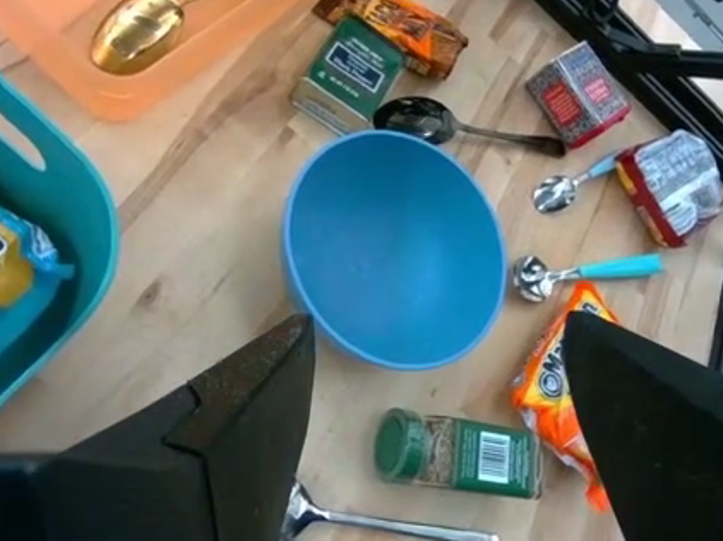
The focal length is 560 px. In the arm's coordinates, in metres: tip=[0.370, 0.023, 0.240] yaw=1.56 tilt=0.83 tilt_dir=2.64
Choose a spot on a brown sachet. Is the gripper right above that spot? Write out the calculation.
Brown sachet: at (418, 29)
Going straight down, the gripper lands at: (210, 407)
Error right in the image ~ 0.129 m
Error up in the image ~ 0.303 m
Image right, in the arm's axes = (cos(yaw), sin(yaw)) = (cos(1.56), sin(1.56)) = (0.011, 1.000)
Image up, in the arm's axes = (-sin(yaw), cos(yaw)) = (-1.000, 0.011)
Move = error right * image right + error up * image up = 0.129 * (0.011, 1.000) + 0.303 * (-1.000, 0.011) = (-0.302, 0.132) m
Target = tip + move = (0.370, 0.023) + (-0.302, 0.132) = (0.068, 0.155) m
Distance to move = sqrt((-0.302)**2 + 0.132**2) = 0.330 m
Lined up (within 0.02 m)? 0.330 >= 0.02, so no
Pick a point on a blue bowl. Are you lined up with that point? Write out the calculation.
Blue bowl: at (396, 264)
Going straight down, the gripper lands at: (210, 407)
Error right in the image ~ 0.117 m
Error up in the image ~ 0.102 m
Image right, in the arm's axes = (cos(yaw), sin(yaw)) = (cos(1.56), sin(1.56)) = (0.011, 1.000)
Image up, in the arm's axes = (-sin(yaw), cos(yaw)) = (-1.000, 0.011)
Move = error right * image right + error up * image up = 0.117 * (0.011, 1.000) + 0.102 * (-1.000, 0.011) = (-0.101, 0.118) m
Target = tip + move = (0.370, 0.023) + (-0.101, 0.118) = (0.269, 0.141) m
Distance to move = sqrt((-0.101)**2 + 0.118**2) = 0.155 m
Lined up (within 0.02 m)? 0.155 >= 0.02, so no
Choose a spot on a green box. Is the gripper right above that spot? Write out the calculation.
Green box: at (346, 81)
Going straight down, the gripper lands at: (210, 407)
Error right in the image ~ 0.066 m
Error up in the image ~ 0.228 m
Image right, in the arm's axes = (cos(yaw), sin(yaw)) = (cos(1.56), sin(1.56)) = (0.011, 1.000)
Image up, in the arm's axes = (-sin(yaw), cos(yaw)) = (-1.000, 0.011)
Move = error right * image right + error up * image up = 0.066 * (0.011, 1.000) + 0.228 * (-1.000, 0.011) = (-0.227, 0.069) m
Target = tip + move = (0.370, 0.023) + (-0.227, 0.069) = (0.143, 0.092) m
Distance to move = sqrt((-0.227)**2 + 0.069**2) = 0.237 m
Lined up (within 0.02 m)? 0.237 >= 0.02, so no
